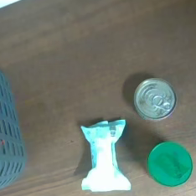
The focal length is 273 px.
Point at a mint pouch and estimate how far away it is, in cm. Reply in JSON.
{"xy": [105, 154], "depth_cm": 46.3}
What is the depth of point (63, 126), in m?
0.530
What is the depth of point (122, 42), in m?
0.563
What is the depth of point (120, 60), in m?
0.552
